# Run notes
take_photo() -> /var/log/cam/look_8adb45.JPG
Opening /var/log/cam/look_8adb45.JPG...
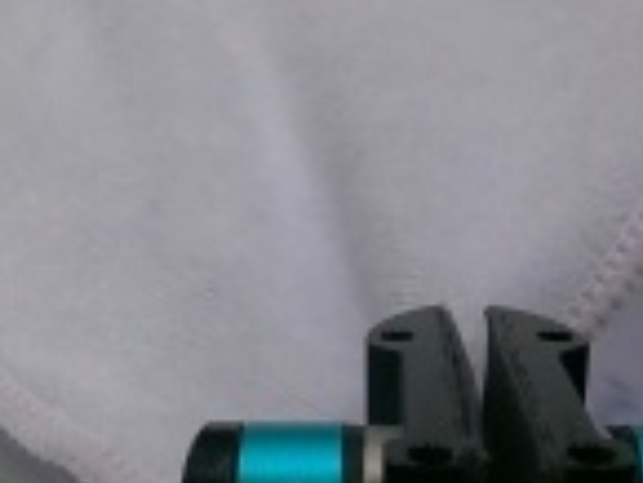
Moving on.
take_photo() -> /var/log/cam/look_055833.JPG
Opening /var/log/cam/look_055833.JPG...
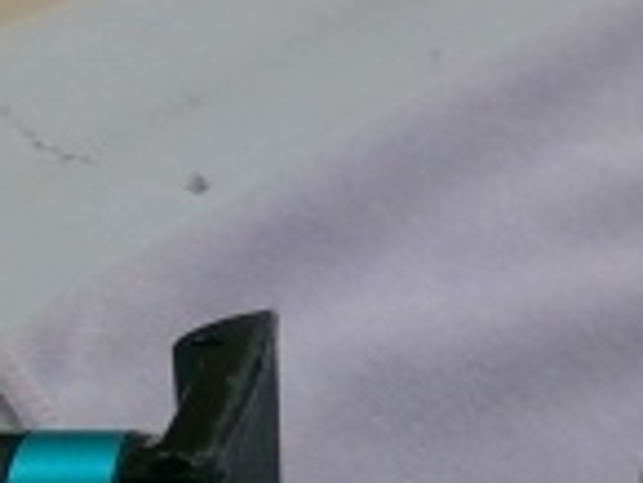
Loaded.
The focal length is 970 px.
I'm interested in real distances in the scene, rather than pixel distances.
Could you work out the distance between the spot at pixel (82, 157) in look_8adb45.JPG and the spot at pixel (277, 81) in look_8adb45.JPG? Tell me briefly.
Roughly 42 mm in a straight line.

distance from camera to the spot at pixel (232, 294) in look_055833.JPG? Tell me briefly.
Maybe 221 mm.

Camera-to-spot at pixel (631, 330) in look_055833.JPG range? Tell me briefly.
Approximately 212 mm.

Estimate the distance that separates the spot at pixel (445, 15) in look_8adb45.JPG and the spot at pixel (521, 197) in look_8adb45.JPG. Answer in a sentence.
The distance is about 47 mm.

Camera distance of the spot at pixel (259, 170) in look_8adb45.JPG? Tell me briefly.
190 mm from the camera.

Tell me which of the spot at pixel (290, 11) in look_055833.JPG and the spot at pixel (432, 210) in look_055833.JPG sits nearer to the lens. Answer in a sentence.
I'd say the spot at pixel (432, 210) in look_055833.JPG.

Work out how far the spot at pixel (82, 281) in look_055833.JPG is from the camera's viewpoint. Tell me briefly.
Roughly 225 mm from the viewpoint.

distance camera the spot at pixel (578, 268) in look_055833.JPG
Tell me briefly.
226 mm from the camera.

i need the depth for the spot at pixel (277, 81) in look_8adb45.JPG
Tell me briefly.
200 mm from the camera.

